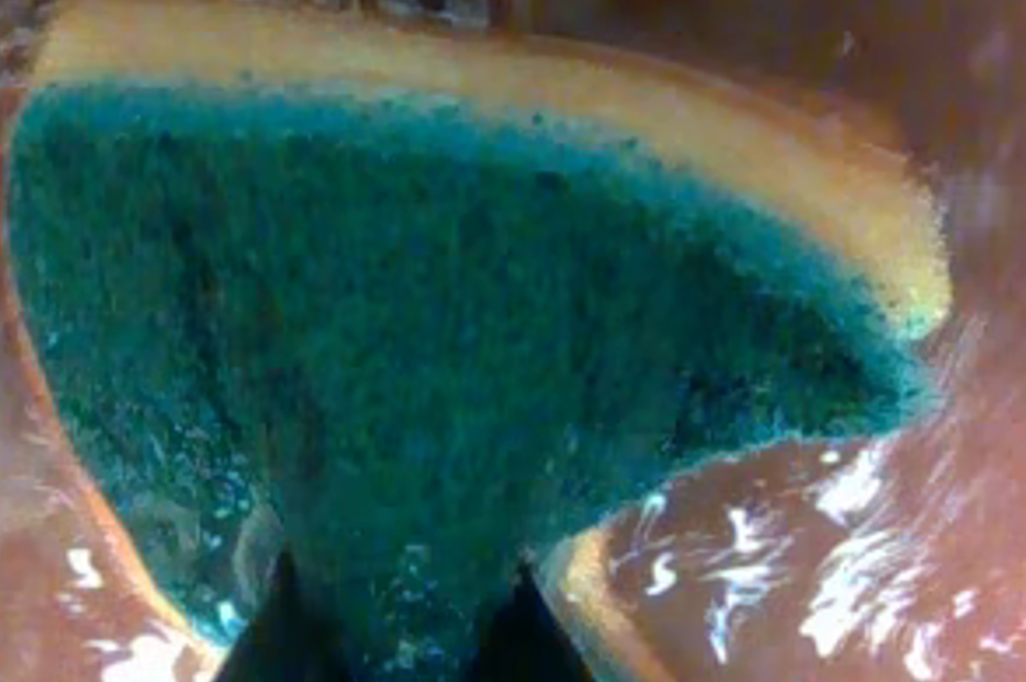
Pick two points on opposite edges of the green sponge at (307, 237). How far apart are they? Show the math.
Real size ≈ 5.1 cm
Opposite edges: (64, 22), (614, 509)
Apparent size = √((614 - 64)² + (509 - 22)²) = 735 px
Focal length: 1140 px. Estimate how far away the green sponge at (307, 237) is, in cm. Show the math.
Depth = focal length · real size / apparent size = 1140 · 5.1 / 735 = 7.9 cm
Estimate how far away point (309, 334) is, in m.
0.076
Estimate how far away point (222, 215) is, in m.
0.077
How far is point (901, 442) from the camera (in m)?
0.088
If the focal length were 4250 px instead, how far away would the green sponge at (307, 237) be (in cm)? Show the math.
Depth = focal length · real size / apparent size = 4250 · 5.1 / 735 = 29.5 cm
